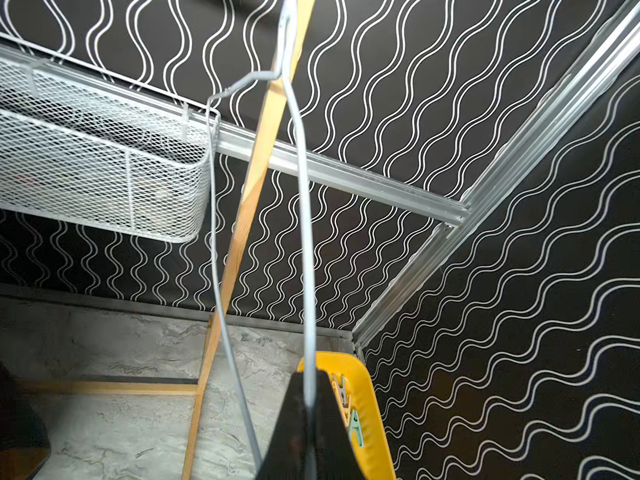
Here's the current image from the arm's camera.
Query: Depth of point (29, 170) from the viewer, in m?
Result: About 0.240 m
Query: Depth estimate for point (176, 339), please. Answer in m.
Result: About 0.527 m
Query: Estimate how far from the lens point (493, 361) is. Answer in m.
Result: About 0.418 m
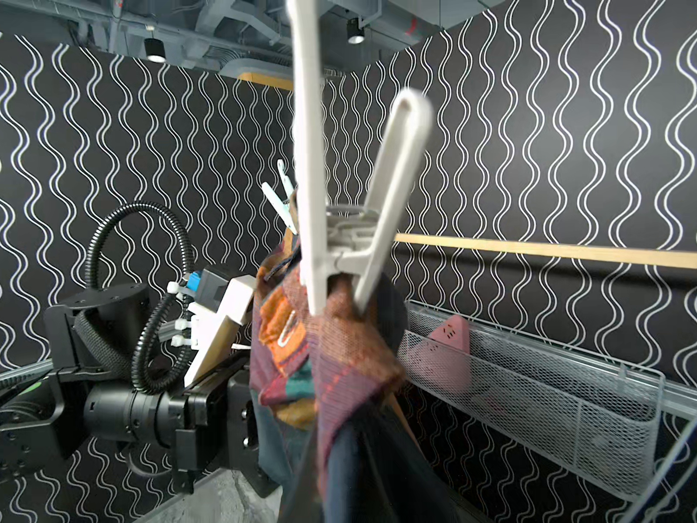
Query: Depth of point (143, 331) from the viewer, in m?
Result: About 0.232 m
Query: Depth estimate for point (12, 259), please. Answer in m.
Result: About 0.502 m
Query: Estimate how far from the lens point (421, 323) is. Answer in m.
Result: About 0.644 m
